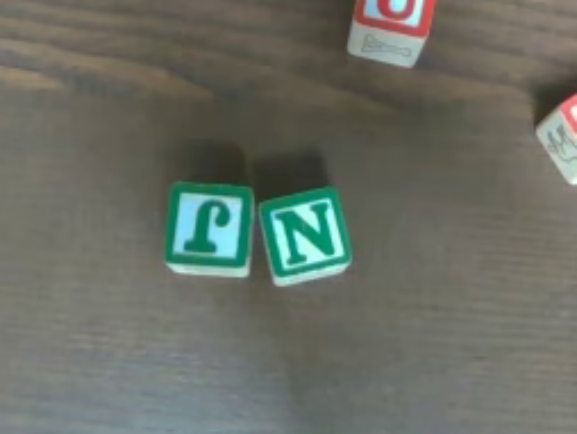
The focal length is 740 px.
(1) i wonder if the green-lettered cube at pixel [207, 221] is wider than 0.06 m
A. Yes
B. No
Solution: B.
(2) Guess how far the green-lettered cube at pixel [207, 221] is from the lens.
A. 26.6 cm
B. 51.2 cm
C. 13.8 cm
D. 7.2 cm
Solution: A.
